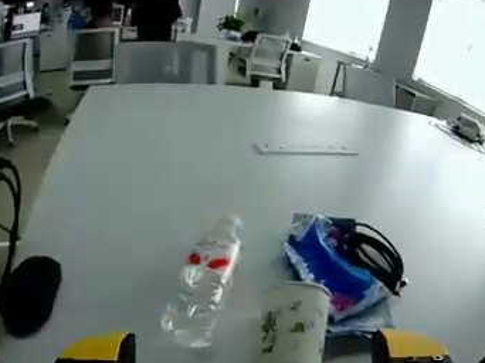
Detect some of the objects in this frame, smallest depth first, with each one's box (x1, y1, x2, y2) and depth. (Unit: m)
black computer mouse: [1, 257, 61, 339], 0.237 m
clear plastic bottle: [162, 214, 241, 347], 0.290 m
blue plastic package: [284, 214, 389, 325], 0.372 m
black coiled cable: [340, 221, 407, 294], 0.426 m
white power strip: [254, 142, 359, 156], 0.676 m
office chair: [115, 41, 217, 84], 1.014 m
office chair: [330, 61, 396, 108], 1.655 m
office chair: [69, 28, 121, 88], 2.034 m
office chair: [245, 34, 292, 88], 3.266 m
green potted plant: [217, 13, 245, 40], 3.312 m

